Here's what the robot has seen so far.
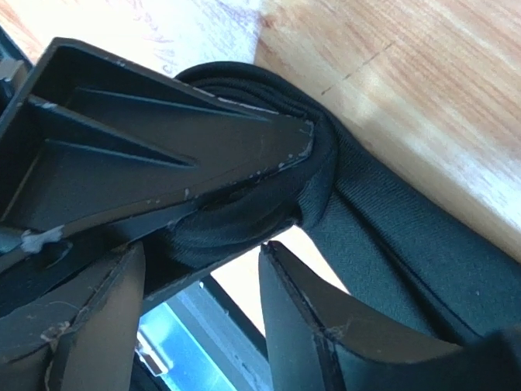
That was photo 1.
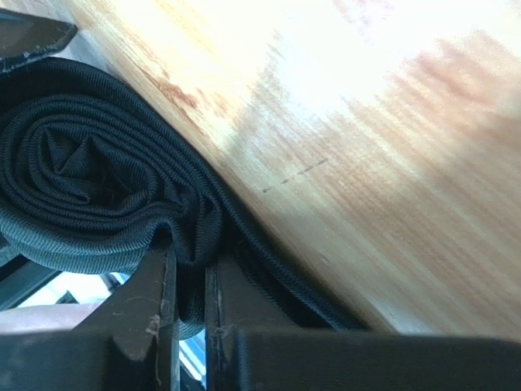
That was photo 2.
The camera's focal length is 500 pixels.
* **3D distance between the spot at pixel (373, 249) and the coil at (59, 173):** 101 millimetres
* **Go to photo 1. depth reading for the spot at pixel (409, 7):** 111 millimetres
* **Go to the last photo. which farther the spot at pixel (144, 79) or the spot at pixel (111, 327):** the spot at pixel (144, 79)
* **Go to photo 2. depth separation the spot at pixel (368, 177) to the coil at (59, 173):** 70 millimetres
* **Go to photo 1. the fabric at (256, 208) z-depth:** 145 millimetres
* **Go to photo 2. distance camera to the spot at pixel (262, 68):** 81 millimetres
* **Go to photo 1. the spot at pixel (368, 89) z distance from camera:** 133 millimetres
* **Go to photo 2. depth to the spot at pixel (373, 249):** 92 millimetres
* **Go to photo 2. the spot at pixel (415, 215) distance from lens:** 75 millimetres
